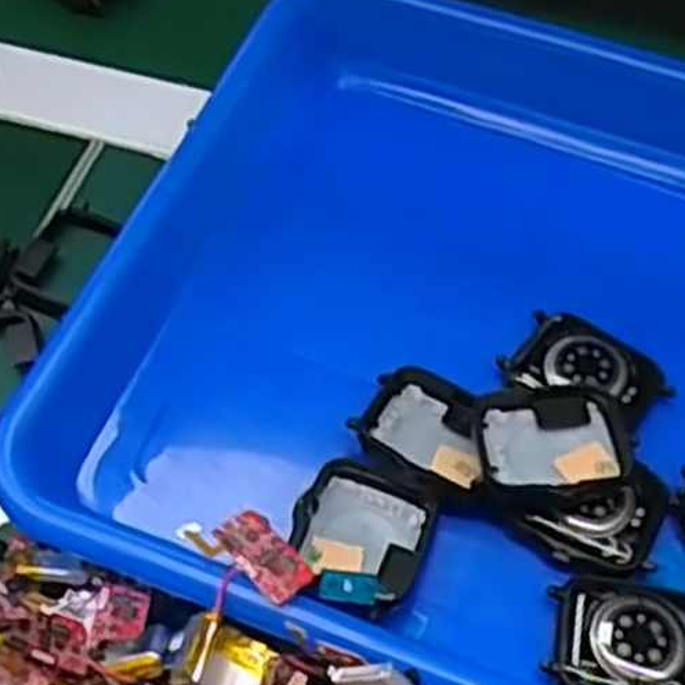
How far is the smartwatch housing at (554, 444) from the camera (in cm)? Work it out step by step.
Opposite edges: (477, 444), (631, 444)
Real span: about 4.5 cm
Apparent span = 631 - 477 = 154 px
Focal length: about 1100 px
Distance = focal length * real span / apparent span = 1100 * 4.5 / 154 = 32.1 cm
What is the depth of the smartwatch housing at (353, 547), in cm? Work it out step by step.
Opposite edges: (383, 474), (330, 605)
Real span: about 4.0 cm
Apparent span = sqrt((383 - 330)^2 + (605 - 474)^2) = 141 px
Distance = focal length * real span / apparent span = 1100 * 4.0 / 141 = 31.2 cm
